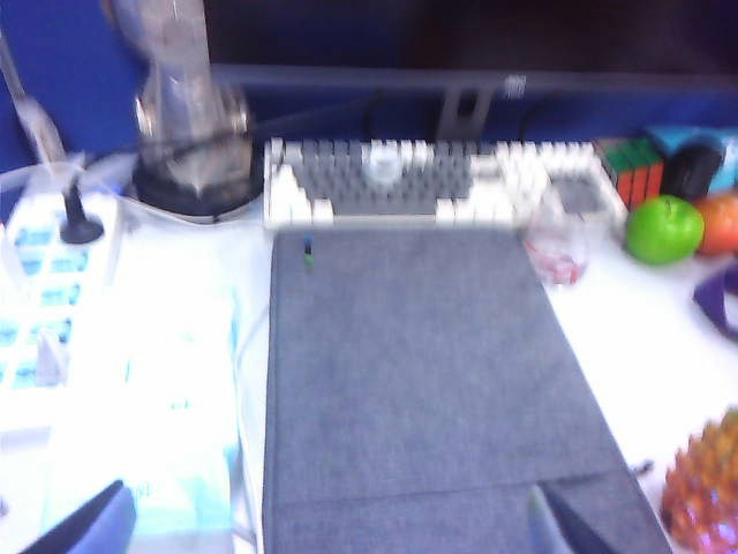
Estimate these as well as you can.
Operator: Along the approach direction, how far must the gripper still advance to reach the pineapple at pixel [706, 484]?
Robot: The fingertips would draw level with the pineapple at pixel [706, 484] after a forward move of 17.7 cm.
Operator: Along the approach direction, how far must the gripper still advance to reach the bag at pixel [427, 381]?
Robot: The fingertips would draw level with the bag at pixel [427, 381] after a forward move of 28.2 cm.
Operator: For the next grasp on the bag at pixel [427, 381], shift left or shift right?
Robot: Relative to the end effector, the bag at pixel [427, 381] falls on the right.
